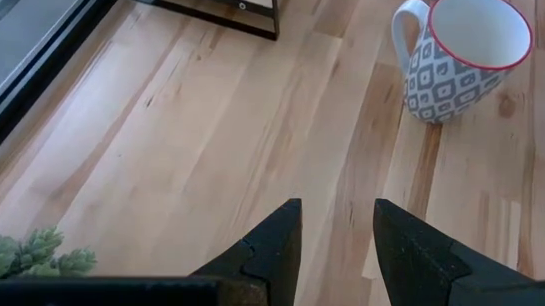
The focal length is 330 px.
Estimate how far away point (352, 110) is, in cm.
34.4
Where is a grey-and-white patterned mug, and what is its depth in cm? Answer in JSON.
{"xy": [474, 43], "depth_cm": 29.6}
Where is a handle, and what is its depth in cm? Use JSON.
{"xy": [414, 6], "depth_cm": 27.7}
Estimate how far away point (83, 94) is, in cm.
33.3
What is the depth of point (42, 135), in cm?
31.3
